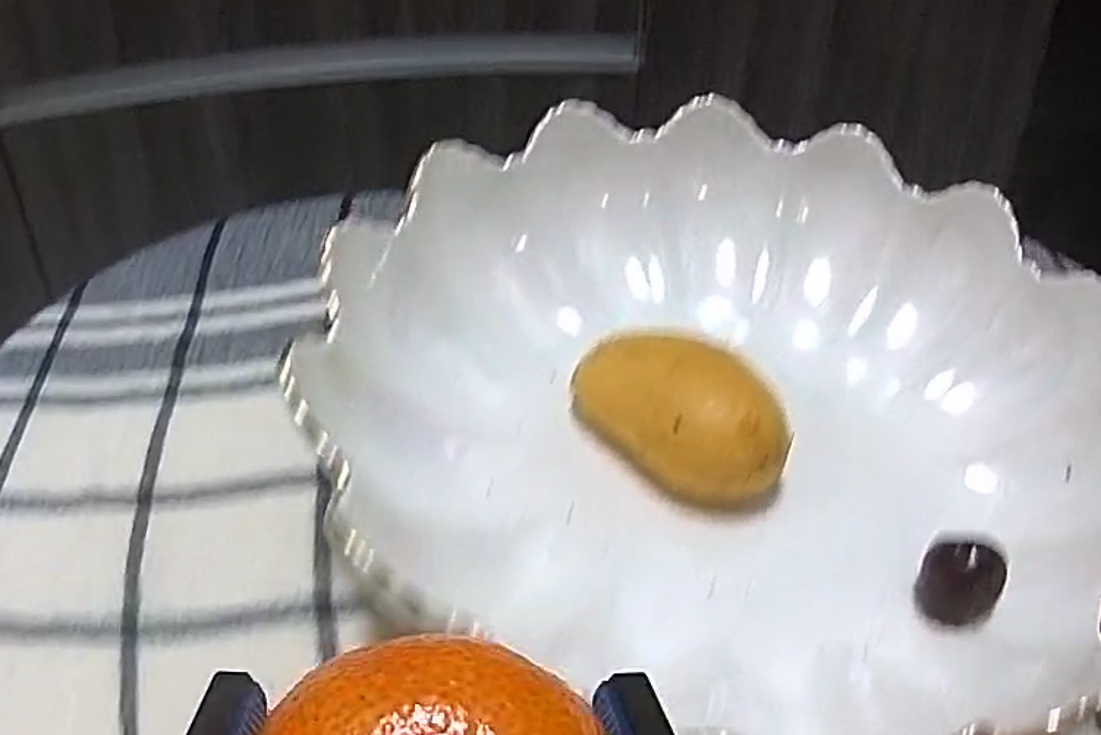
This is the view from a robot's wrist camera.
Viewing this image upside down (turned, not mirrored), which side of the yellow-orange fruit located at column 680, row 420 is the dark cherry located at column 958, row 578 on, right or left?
left
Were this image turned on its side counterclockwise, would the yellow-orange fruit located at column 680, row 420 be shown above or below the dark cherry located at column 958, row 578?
below
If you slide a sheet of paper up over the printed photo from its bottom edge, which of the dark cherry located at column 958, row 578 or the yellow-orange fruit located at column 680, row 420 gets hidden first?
the dark cherry
